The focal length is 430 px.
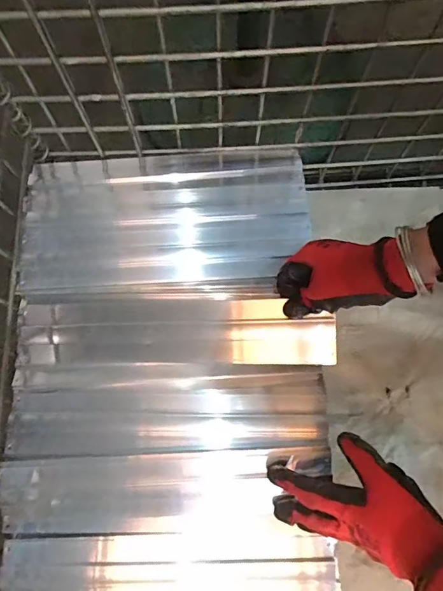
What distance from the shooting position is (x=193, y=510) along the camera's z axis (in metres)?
0.432

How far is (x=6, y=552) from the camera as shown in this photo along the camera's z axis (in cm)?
42.5

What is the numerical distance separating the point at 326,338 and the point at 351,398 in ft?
0.562

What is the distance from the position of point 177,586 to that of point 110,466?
13.3 centimetres

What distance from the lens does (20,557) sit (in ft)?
1.397

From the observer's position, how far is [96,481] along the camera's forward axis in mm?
429

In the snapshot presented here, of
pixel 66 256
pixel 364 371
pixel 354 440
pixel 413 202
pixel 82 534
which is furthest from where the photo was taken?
pixel 413 202

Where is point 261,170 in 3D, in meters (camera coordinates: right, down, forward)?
(0.048, -0.151, 0.526)

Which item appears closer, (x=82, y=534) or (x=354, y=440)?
(x=354, y=440)

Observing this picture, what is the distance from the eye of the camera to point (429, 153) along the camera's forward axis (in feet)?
1.882

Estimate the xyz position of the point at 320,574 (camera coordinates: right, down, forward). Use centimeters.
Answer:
(9.9, 27.8, 43.3)

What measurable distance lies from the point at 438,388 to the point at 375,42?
401mm

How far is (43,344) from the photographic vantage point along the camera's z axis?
18.14 inches

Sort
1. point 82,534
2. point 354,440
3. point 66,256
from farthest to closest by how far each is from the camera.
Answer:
point 66,256 → point 82,534 → point 354,440

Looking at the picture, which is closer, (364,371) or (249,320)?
(249,320)

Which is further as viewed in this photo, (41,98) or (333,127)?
(333,127)

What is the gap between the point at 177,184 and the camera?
1.712 ft

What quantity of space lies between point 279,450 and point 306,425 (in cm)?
3.8

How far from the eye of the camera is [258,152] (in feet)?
1.769

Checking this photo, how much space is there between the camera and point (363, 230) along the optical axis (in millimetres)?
642

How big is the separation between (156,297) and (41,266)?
0.438 ft

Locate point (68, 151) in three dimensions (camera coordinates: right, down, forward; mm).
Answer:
(-191, -179, 542)

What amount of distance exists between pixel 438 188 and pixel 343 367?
29.6cm
